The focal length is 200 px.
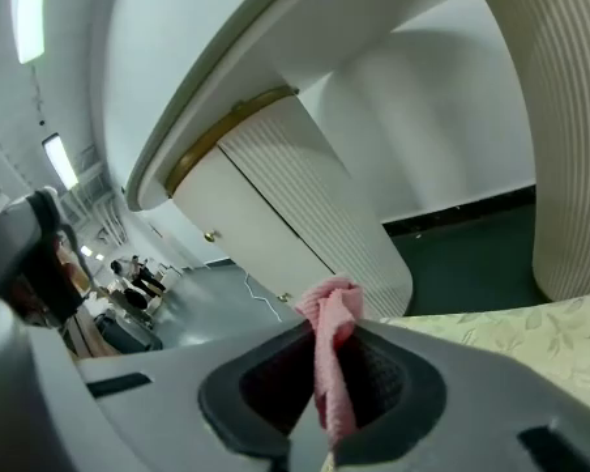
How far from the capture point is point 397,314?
1.781ft

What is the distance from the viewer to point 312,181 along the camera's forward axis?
37.2 centimetres

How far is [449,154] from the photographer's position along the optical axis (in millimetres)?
506

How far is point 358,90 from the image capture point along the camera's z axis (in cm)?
51.7

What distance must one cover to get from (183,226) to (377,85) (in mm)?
2456

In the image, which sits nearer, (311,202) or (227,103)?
(227,103)

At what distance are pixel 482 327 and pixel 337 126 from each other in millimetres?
713

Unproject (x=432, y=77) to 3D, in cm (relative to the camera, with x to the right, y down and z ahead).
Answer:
(38.6, -45.9, 37.8)

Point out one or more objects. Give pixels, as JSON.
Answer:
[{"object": "cloth", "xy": [334, 340]}, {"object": "seat", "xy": [556, 348]}]

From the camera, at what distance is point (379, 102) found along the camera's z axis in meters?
0.51

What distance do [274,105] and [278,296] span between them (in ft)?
1.41

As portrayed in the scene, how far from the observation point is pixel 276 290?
1.602 ft

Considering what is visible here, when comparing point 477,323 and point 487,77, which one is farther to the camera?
point 487,77

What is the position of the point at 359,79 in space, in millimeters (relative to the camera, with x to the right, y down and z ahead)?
(190, -496, 487)

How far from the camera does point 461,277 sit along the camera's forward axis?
0.52 m

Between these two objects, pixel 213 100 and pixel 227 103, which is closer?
pixel 213 100

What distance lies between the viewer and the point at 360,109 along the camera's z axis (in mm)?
556

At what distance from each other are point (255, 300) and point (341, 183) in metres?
1.18
